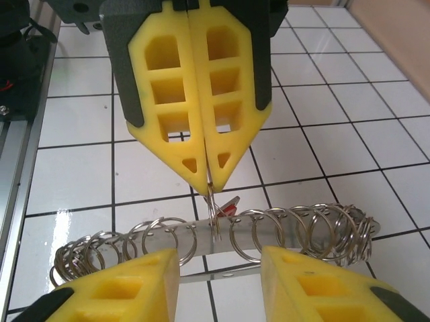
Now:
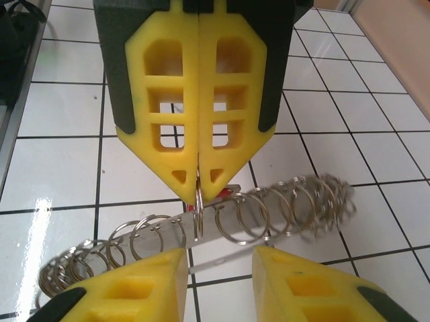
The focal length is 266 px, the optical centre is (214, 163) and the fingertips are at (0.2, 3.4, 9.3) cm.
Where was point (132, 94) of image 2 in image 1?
[138, 90]
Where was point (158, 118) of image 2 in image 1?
[164, 109]
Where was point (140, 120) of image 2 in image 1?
[147, 113]
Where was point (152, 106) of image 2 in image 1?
[157, 99]
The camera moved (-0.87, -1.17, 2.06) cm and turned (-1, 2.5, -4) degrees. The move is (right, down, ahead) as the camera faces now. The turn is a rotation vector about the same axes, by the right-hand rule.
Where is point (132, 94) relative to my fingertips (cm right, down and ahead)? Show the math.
In image 1: (138, 90)
Lens distortion: small
Without the rotation = (138, 90) rotated by (1, -2.5, 4) degrees = (130, 78)
Parallax in y = 78 − 94 = -16 px
Pixels from centre = 78 − 163 = -85 px
Depth = (focal length × move down − pixels from centre × move ahead) ÷ parallax = (266 × (-1.17) − (-85) × 2.06) ÷ (-16) = (-311.22 − (-175.1)) ÷ (-16) = -136.12 ÷ (-16) = 8.5 cm
Right of the camera = (x − centre x) × depth ÷ focal length = (132 − 214) × 8.5 ÷ 266 = -2.6 cm
Down from the camera = (y − centre y) × depth ÷ focal length = (94 − 163) × 8.5 ÷ 266 = -2.2 cm
Offset = (right, down, depth) − fingertips = (-2.6, -2.2, 8.5) − (0.2, 3.4, 9.3) = (-2.8, -5.6, -0.8) cm
Between the fingers? no
